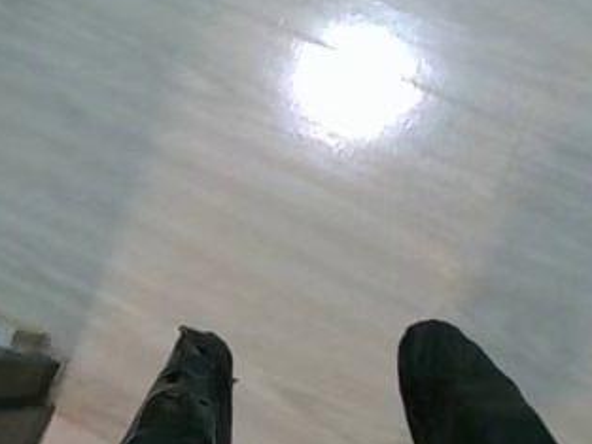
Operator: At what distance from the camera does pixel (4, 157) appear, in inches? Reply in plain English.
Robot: Somewhere near 26.1 inches.
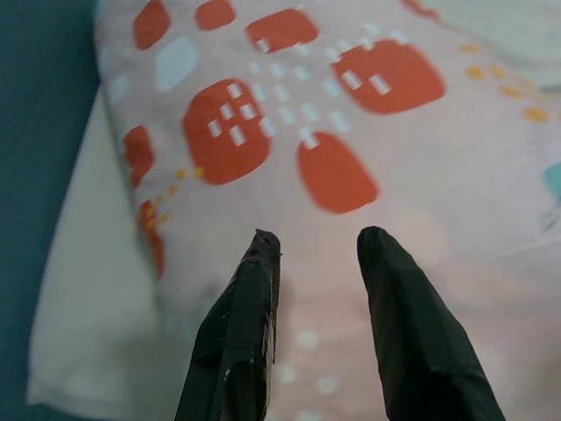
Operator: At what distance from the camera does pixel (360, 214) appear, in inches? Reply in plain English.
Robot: Somewhere near 7.2 inches.
